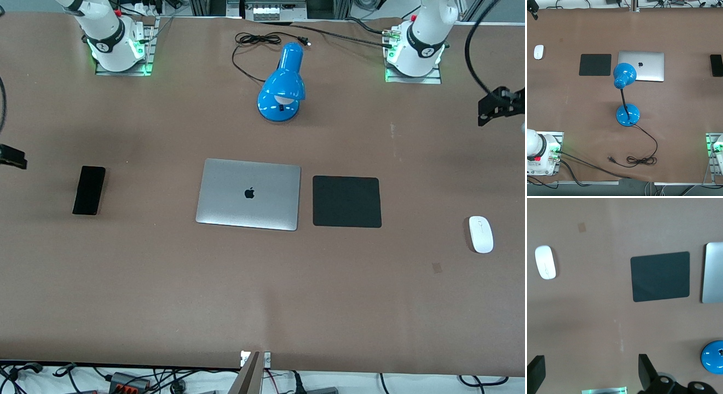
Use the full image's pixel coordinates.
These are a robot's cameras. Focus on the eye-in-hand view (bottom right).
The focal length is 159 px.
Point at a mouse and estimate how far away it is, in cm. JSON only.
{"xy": [545, 267], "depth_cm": 55.0}
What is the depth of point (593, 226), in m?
0.529
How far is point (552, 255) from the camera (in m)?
0.542
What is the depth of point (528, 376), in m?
0.117
